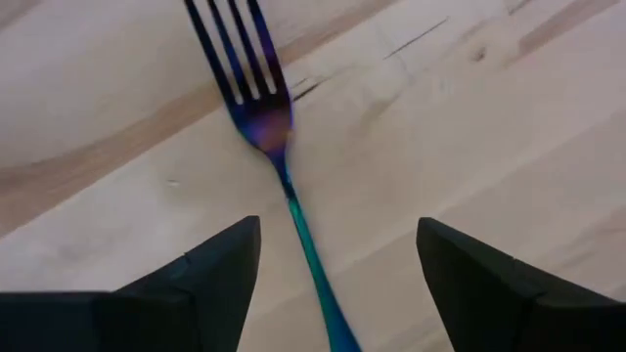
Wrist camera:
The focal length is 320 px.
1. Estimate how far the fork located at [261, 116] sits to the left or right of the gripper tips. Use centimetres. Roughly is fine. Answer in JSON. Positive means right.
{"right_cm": -3}
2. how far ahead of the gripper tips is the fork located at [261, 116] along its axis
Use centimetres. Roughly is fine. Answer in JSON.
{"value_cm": 3}
